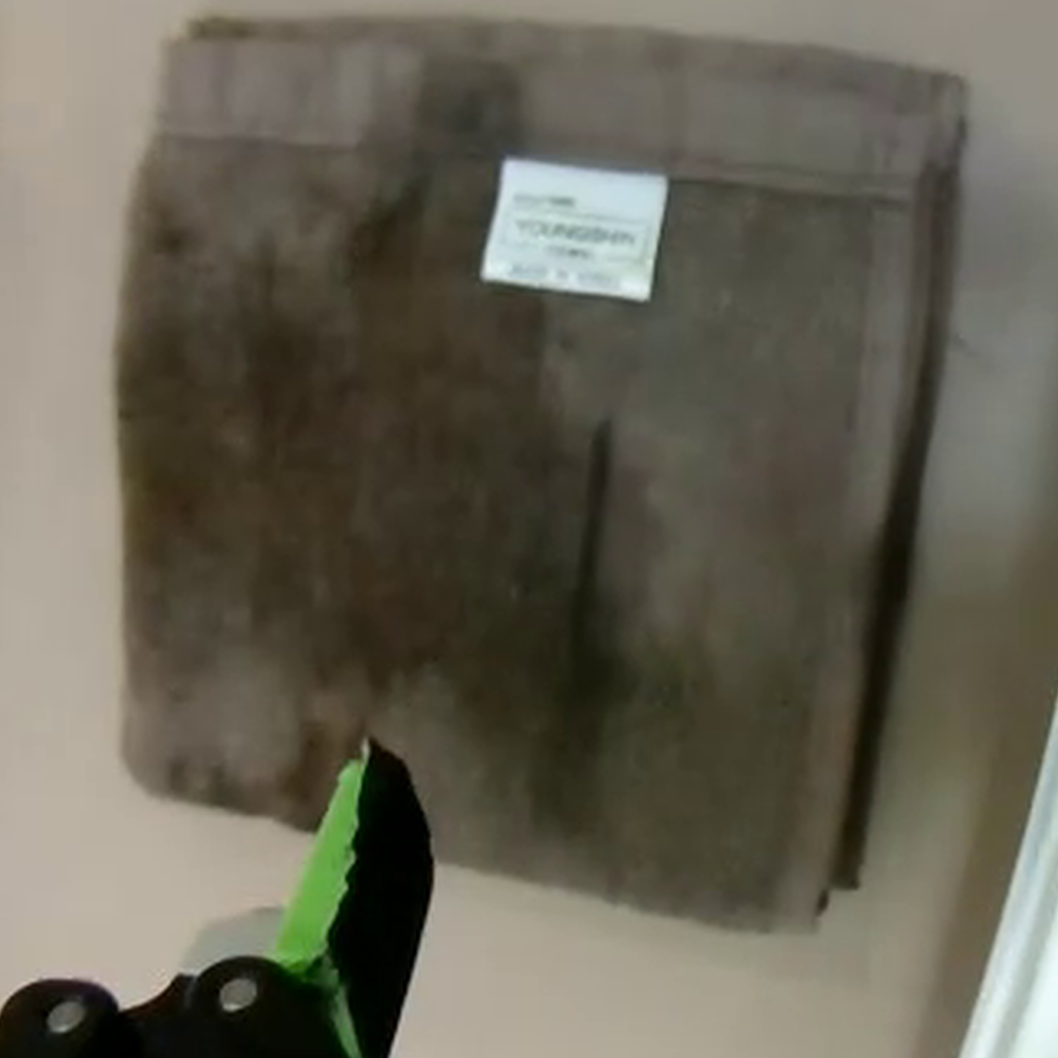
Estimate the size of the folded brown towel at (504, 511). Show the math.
Real span ≈ 16.8 cm
Endpoints: (454, 862), (573, 29)
Span in the image = √((573 - 454)² + (862 - 29)²) = 841 px
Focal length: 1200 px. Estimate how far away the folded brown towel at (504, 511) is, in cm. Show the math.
Depth = focal length × real span / span in the image = 1200 × 16.8 / 841 = 24.0 cm
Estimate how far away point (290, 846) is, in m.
0.25
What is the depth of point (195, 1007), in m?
0.09
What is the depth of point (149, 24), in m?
0.24
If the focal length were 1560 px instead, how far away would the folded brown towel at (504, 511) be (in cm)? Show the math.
Depth = focal length × real span / span in the image = 1560 × 16.8 / 841 = 31.2 cm
